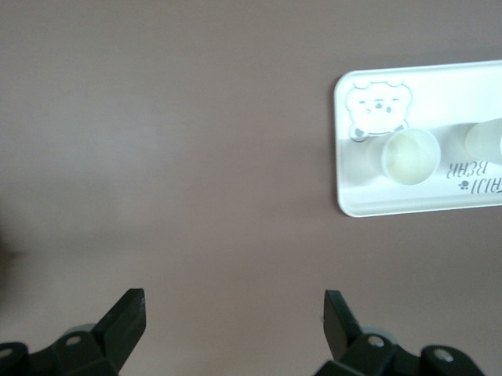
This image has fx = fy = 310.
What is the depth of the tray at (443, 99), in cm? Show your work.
Real span ≈ 22.0 cm
Opposite edges: (415, 67), (425, 211)
Span in pixels = sqrt((425 - 415)^2 + (211 - 67)^2) = 144 px
Distance = focal length * real span / span in pixels = 310 * 22.0 / 144 = 47.4 cm
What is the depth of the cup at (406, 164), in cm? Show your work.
Real span ≈ 8.0 cm
Opposite edges: (398, 131), (411, 184)
Span in pixels = sqrt((411 - 398)^2 + (184 - 131)^2) = 55 px
Distance = focal length * real span / span in pixels = 310 * 8.0 / 55 = 45.1 cm
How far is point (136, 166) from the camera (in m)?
0.468
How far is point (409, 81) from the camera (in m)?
0.449
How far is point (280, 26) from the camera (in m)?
0.438
